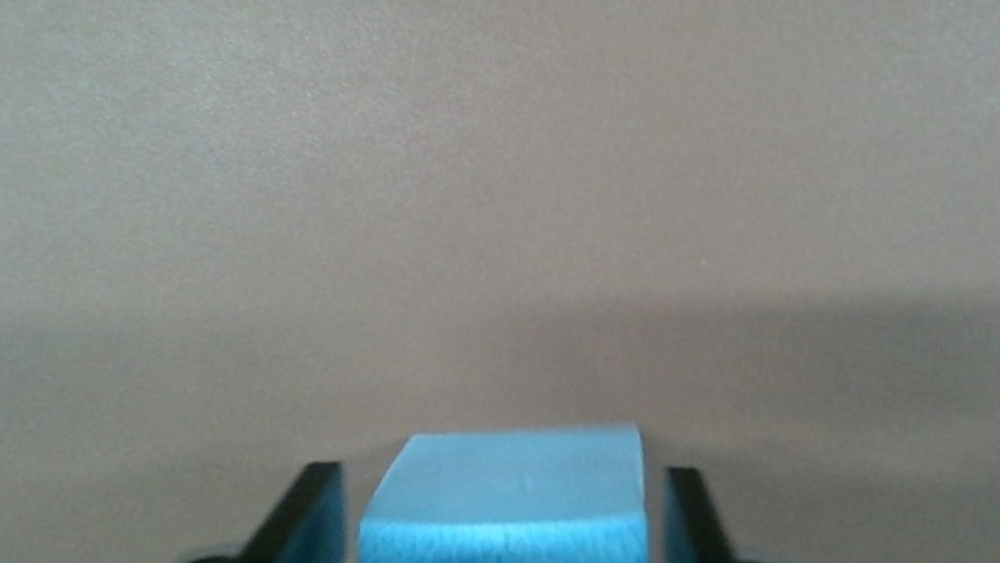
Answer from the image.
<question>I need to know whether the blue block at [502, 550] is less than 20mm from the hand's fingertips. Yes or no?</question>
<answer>no</answer>
